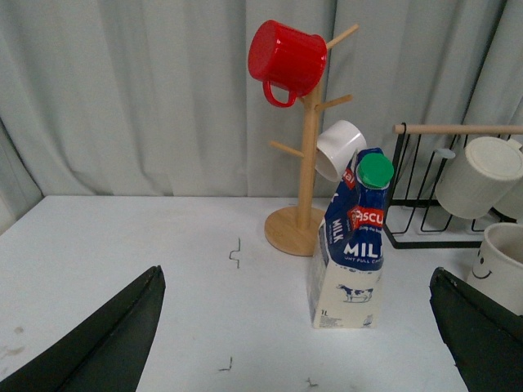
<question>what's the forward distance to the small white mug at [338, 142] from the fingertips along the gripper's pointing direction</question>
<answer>Looks like 36.1 centimeters.</answer>
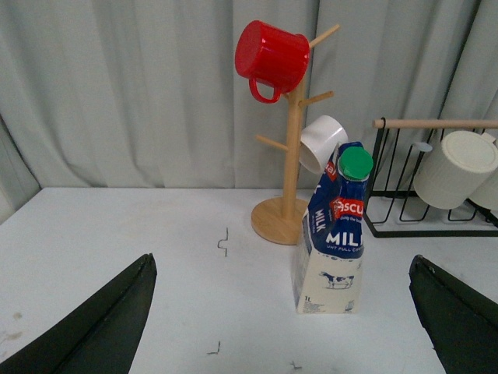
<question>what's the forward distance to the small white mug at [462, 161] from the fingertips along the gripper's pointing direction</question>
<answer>Looks like 29.7 centimeters.</answer>
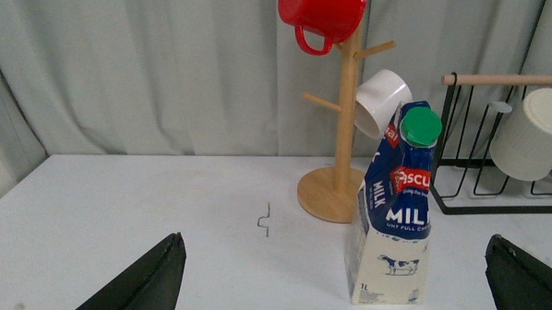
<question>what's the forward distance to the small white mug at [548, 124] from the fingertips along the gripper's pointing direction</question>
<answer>Looks like 29.8 centimeters.</answer>
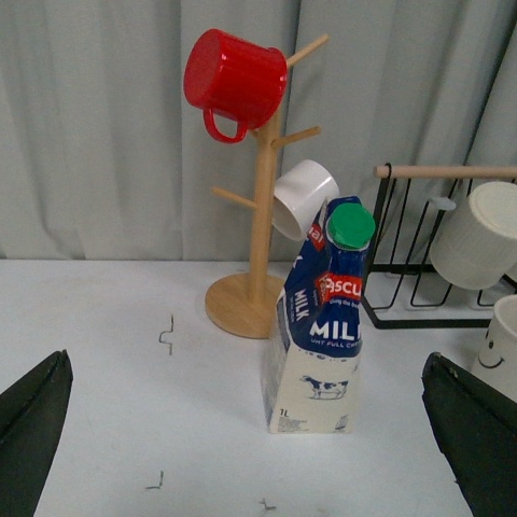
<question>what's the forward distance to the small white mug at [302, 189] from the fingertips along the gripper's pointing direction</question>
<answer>Looks like 36.1 centimeters.</answer>
